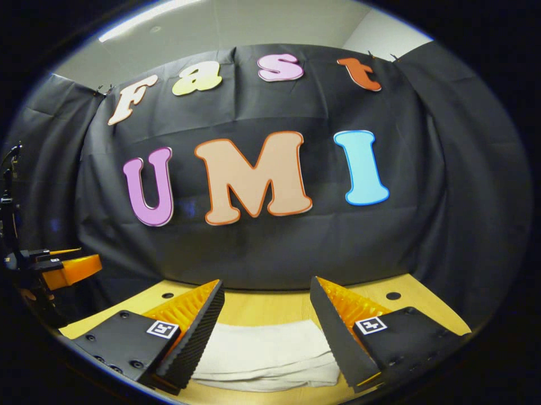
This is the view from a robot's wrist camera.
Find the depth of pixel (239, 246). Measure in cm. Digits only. 51.7
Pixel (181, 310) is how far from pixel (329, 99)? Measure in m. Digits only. 0.596
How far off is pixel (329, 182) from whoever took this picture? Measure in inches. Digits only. 18.2
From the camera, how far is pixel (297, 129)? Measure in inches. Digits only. 17.5
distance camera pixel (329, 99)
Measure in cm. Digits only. 43.2
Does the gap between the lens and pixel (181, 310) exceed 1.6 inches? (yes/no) Yes
